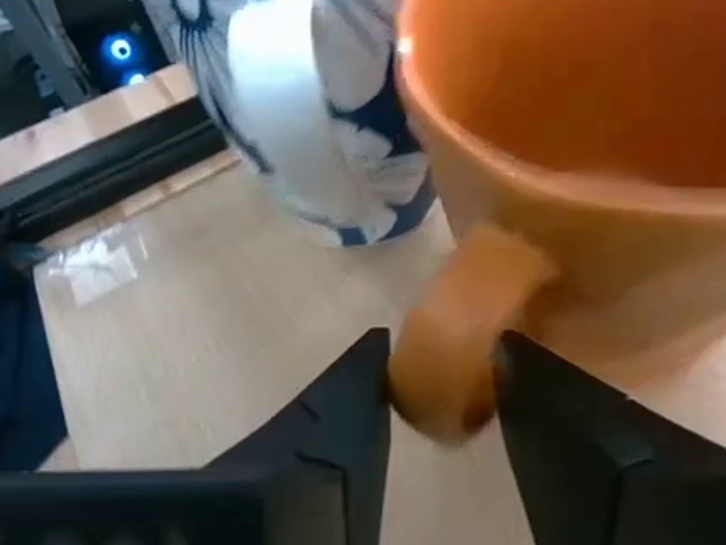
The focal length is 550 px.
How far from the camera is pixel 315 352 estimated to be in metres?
0.174

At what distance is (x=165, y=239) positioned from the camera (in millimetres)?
220

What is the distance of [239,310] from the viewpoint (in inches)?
7.50

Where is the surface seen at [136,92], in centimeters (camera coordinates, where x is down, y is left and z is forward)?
(-18.9, 23.6, 58.9)

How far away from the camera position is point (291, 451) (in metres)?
0.062

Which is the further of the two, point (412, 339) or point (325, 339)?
point (325, 339)

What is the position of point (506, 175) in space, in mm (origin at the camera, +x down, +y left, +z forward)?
(-12, -18, 69)

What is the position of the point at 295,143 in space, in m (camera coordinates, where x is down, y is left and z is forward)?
(-0.028, 0.014, 0.118)

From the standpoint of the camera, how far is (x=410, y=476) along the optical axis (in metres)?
0.145

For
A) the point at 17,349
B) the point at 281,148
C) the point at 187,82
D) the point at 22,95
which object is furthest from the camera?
the point at 22,95

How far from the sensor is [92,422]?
6.90 inches

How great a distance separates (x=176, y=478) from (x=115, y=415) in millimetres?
156

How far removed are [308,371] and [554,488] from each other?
0.336 ft

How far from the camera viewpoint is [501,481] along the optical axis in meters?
0.139

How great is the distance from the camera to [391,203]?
0.577 ft

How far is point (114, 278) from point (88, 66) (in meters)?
1.765

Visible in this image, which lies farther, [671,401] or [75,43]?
[75,43]

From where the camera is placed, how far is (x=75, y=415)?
0.585 ft

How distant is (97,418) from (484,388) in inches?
5.39

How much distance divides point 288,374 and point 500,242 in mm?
106

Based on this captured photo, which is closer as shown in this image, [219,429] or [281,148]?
[281,148]

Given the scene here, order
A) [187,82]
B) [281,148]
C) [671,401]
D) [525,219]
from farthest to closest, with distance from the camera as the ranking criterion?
[187,82], [671,401], [281,148], [525,219]

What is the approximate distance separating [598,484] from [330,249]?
0.473 feet
